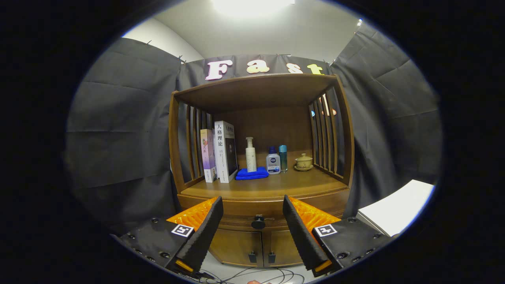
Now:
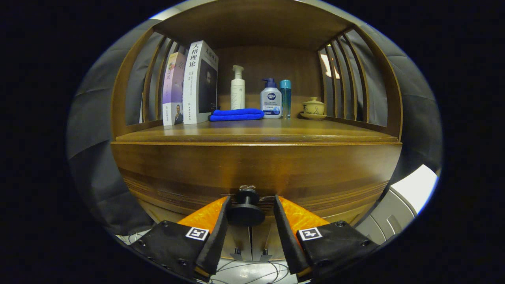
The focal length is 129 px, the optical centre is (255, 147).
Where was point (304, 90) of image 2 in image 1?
[298, 144]
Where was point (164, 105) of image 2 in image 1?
[205, 169]
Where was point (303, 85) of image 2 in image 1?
[297, 142]
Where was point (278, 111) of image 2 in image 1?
[278, 169]
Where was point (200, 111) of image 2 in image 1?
[229, 174]
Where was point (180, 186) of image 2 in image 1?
[229, 217]
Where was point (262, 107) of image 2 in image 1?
[267, 168]
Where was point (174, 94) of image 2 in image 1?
[210, 163]
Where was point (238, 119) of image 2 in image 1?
[253, 178]
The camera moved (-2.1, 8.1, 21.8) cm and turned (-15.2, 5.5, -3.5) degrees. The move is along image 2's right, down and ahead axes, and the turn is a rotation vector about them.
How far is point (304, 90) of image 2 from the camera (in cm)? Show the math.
In image 1: (298, 144)
Lens distortion: too large to triangulate
Depth ≈ 42.6 cm
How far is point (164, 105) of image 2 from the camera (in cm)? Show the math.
In image 1: (205, 169)
Lens distortion: too large to triangulate
Depth ≈ 24.3 cm
